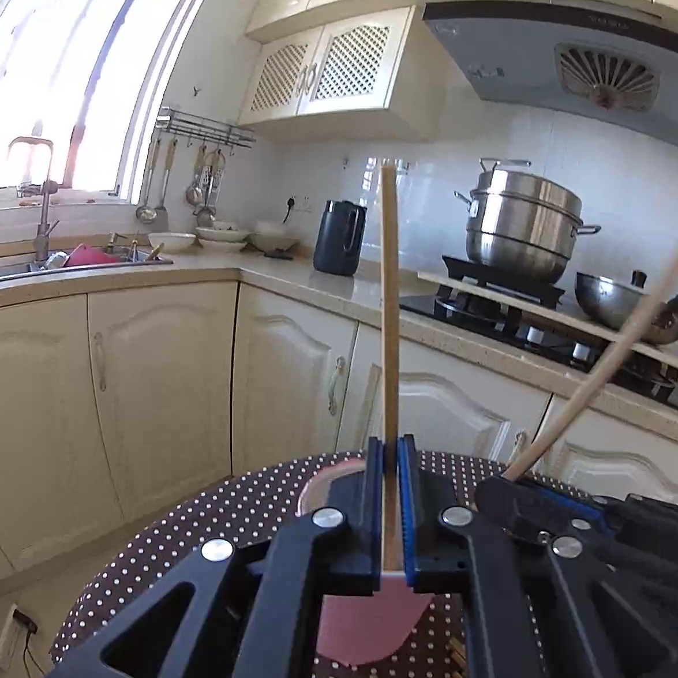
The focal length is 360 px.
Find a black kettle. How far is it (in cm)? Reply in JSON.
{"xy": [336, 254], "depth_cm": 102.6}
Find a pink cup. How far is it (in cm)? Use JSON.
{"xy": [359, 629], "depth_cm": 14.5}
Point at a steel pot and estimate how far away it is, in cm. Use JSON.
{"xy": [525, 225], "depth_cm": 70.3}
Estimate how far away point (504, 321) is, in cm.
77.7
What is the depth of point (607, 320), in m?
0.651
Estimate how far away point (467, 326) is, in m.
0.691
